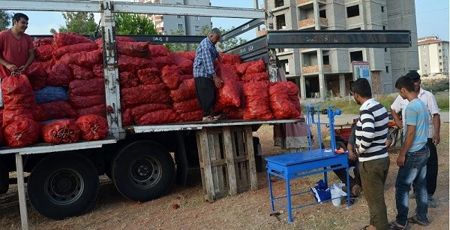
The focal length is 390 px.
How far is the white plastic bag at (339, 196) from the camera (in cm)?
503.1
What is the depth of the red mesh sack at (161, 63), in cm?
657.8
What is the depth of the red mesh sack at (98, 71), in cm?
586.7
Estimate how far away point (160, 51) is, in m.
6.75
